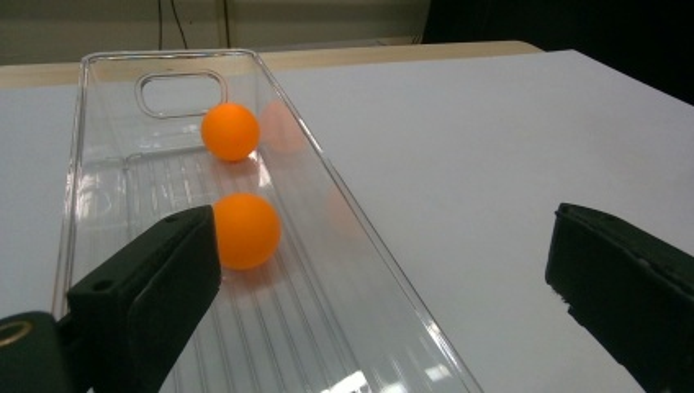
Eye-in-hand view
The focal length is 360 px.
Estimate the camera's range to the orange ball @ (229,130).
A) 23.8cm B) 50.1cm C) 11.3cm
A

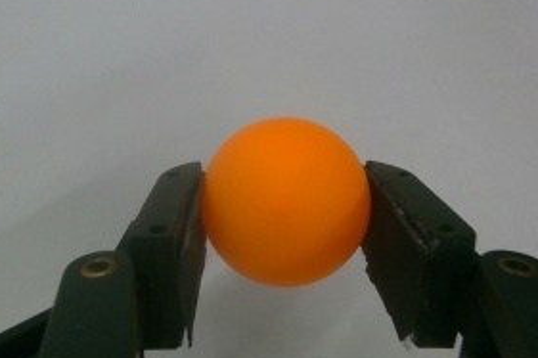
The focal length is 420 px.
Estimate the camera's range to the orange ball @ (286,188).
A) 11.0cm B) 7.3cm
B

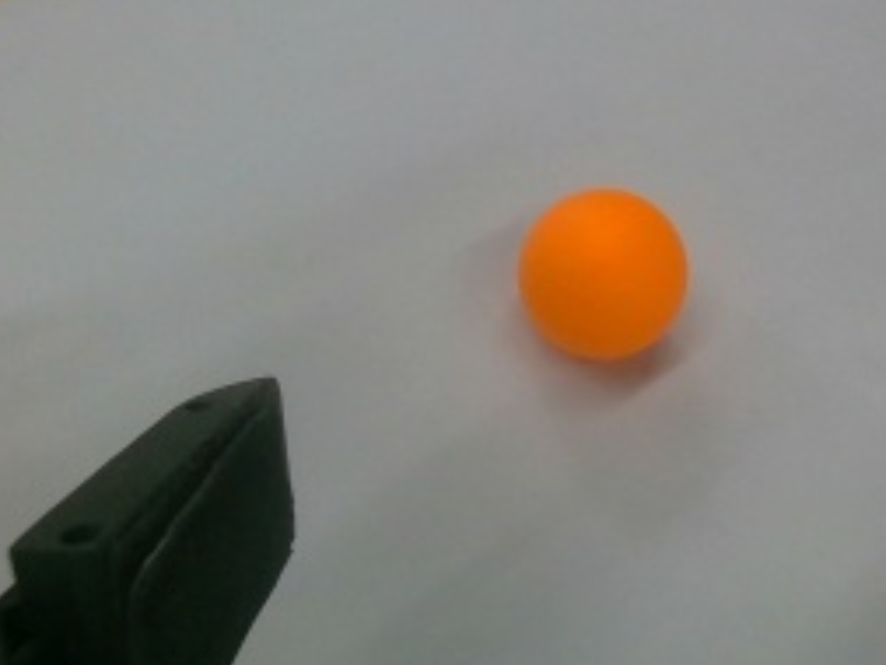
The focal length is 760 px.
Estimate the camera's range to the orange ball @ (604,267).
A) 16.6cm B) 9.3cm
A

